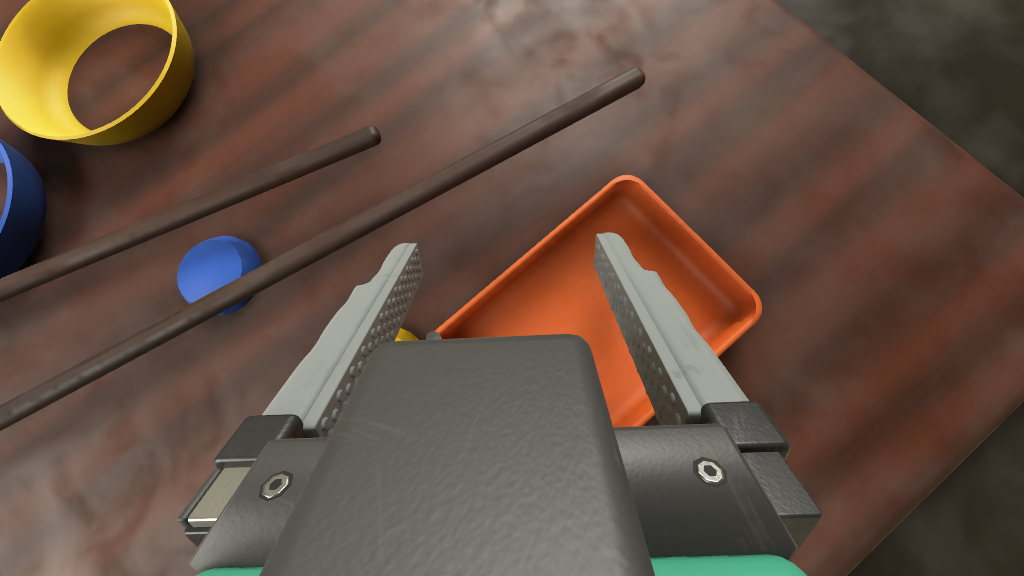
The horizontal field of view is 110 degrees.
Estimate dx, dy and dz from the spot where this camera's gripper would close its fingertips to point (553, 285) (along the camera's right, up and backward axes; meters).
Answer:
(0.023, -0.014, -0.016)

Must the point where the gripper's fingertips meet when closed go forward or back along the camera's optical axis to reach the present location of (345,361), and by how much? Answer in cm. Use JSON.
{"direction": "back", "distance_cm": 7.1}

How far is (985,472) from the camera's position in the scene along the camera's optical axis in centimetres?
18.3

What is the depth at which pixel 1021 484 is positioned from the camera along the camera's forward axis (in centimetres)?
18.1

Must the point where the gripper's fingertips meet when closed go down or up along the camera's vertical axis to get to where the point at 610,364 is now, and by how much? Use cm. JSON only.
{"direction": "down", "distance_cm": 5.3}

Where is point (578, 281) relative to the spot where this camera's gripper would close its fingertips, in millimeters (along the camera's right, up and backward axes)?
(36, -12, -15)

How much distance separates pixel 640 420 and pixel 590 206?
9.8 cm

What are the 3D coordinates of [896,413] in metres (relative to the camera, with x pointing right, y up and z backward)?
(0.178, -0.058, -0.167)

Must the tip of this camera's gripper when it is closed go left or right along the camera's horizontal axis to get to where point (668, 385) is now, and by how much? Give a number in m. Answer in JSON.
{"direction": "right", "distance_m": 0.040}

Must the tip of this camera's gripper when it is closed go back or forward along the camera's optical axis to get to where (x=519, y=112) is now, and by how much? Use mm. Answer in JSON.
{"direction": "forward", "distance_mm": 36}

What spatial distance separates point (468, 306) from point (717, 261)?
11.4 cm

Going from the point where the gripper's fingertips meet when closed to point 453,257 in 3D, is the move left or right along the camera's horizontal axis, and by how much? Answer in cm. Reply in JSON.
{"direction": "left", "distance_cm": 2.9}

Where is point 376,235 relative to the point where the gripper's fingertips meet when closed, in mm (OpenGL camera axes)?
(-72, 13, -29)

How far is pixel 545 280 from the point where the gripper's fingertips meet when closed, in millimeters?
28

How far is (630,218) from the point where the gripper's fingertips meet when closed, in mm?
70

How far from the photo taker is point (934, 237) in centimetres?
17.8

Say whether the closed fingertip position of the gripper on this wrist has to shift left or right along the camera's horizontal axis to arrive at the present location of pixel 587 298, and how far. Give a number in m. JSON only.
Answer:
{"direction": "right", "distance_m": 0.040}

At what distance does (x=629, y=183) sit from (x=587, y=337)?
77 millimetres

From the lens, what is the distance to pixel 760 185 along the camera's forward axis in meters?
0.19

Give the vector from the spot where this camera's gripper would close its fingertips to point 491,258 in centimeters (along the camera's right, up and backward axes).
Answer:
(-0.9, 0.0, -2.3)
